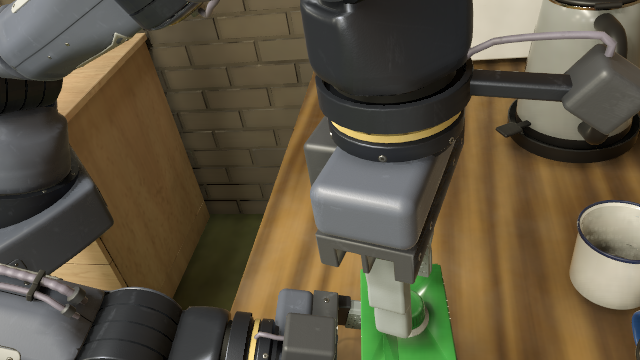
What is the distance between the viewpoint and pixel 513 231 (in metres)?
0.649

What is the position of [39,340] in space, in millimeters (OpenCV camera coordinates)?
(-184, 105, 342)

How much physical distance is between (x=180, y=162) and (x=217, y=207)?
298mm

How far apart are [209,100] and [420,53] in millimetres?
1663

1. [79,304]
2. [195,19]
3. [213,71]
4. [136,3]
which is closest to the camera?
[79,304]

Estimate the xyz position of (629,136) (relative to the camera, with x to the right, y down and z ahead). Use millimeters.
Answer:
(432, -61, 729)

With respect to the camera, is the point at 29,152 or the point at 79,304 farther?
the point at 29,152

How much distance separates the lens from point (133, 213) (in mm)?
1601

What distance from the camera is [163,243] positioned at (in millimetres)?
1778

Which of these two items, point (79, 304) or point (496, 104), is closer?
point (79, 304)

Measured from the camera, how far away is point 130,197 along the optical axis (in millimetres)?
1586

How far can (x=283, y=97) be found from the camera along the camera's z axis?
1744 millimetres

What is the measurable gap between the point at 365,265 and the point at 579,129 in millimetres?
575

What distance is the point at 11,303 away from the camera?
344 millimetres

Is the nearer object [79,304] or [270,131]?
[79,304]

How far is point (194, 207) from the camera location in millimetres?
2012

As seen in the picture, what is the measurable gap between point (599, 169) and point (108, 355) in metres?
0.654

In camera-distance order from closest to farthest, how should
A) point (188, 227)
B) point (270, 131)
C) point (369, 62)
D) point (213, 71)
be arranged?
point (369, 62) → point (213, 71) → point (270, 131) → point (188, 227)

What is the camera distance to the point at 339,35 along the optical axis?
0.192 meters

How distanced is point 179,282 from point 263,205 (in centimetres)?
43.5

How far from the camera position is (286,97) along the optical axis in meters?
1.742

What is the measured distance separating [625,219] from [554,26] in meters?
0.262

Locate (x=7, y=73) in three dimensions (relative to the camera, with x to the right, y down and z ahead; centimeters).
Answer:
(-34.1, -11.6, 57.0)
